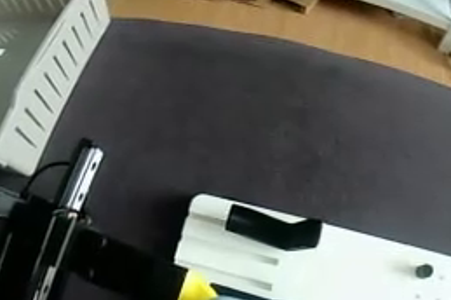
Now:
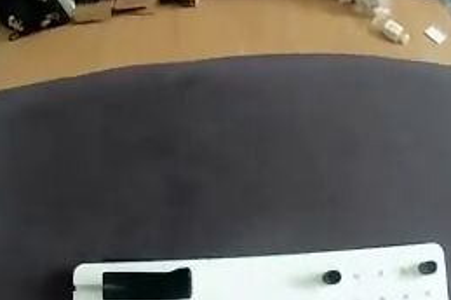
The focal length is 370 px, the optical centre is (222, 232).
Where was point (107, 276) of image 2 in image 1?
[235, 208]
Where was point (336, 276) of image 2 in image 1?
[429, 272]
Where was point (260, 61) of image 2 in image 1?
[397, 75]
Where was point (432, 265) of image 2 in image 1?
out of view
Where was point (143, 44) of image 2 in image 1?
hidden
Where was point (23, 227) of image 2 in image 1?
[144, 146]
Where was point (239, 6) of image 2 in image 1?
[345, 26]
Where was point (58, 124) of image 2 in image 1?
[203, 66]
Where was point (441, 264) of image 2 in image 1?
out of view
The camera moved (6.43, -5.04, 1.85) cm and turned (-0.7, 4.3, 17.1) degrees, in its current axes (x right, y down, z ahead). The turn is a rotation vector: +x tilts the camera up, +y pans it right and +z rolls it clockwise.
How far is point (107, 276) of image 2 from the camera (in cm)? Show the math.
Same point in image 1: (235, 208)
Lens distortion: too large to triangulate
Estimated depth ~ 25.0 cm
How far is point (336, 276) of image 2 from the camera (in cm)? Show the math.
Same point in image 1: (429, 272)
Lens distortion: too large to triangulate
Estimated depth ~ 25.5 cm
